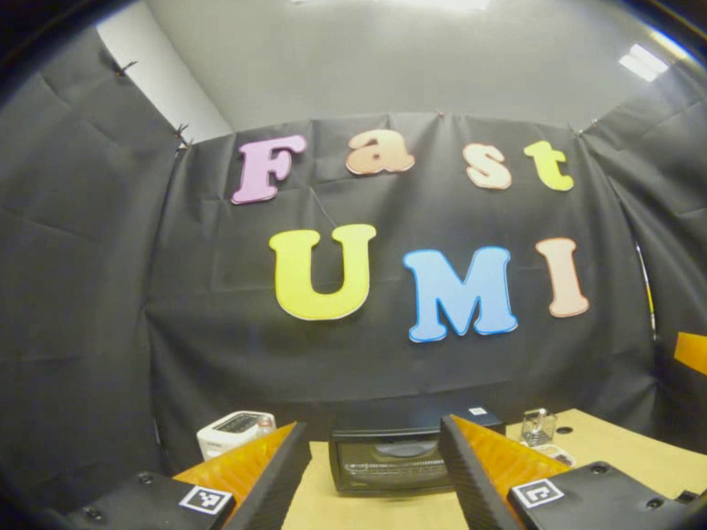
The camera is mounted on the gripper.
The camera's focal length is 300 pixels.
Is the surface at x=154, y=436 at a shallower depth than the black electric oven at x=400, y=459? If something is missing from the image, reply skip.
No.
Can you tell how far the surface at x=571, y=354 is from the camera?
The image puts the surface at x=571, y=354 at a depth of 80.2 cm.
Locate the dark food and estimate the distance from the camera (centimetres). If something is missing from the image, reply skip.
skip
